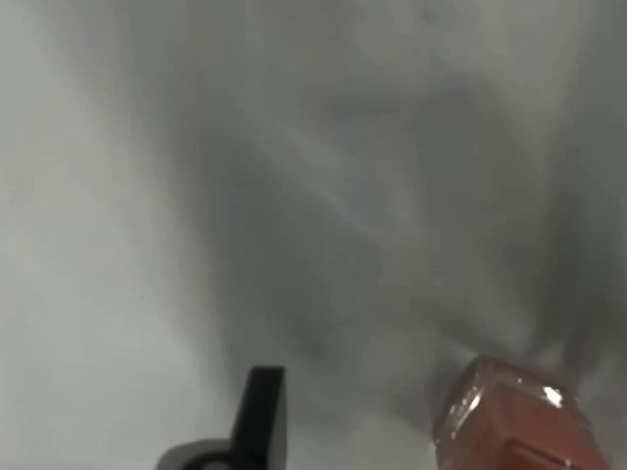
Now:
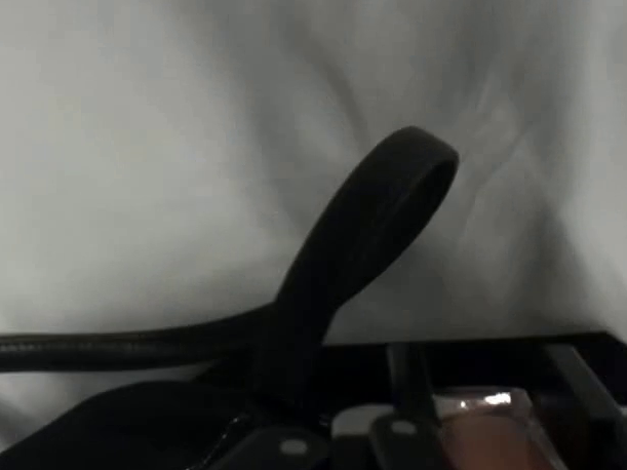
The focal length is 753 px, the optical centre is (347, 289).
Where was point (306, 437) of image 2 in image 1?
on the gripper
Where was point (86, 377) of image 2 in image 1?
out of view
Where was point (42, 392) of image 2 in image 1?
out of view
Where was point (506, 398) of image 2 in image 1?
moved
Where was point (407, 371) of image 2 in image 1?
on the gripper
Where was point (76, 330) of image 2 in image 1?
out of view
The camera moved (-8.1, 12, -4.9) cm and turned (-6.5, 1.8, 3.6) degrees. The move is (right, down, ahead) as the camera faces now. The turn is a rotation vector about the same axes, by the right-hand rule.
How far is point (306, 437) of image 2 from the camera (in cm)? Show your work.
Match in image 1: it moves with the camera, so can't triangulate
Depth by eye ≈ 12.3 cm
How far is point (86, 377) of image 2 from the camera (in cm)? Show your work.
Match in image 1: out of view, so can't triangulate
Depth by eye ≈ 29.8 cm
